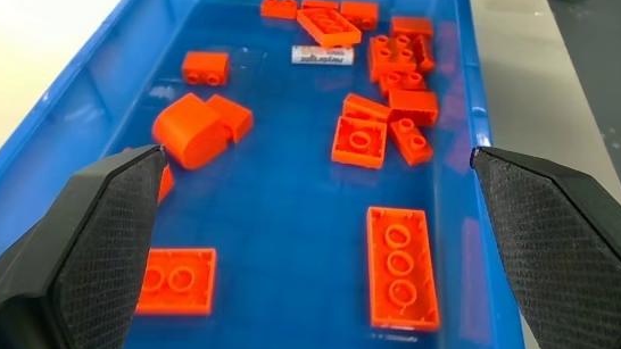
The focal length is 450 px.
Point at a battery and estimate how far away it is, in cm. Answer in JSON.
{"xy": [303, 53], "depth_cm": 32.4}
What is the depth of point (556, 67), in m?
0.34
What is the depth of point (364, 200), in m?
0.25
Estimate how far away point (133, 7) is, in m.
0.29
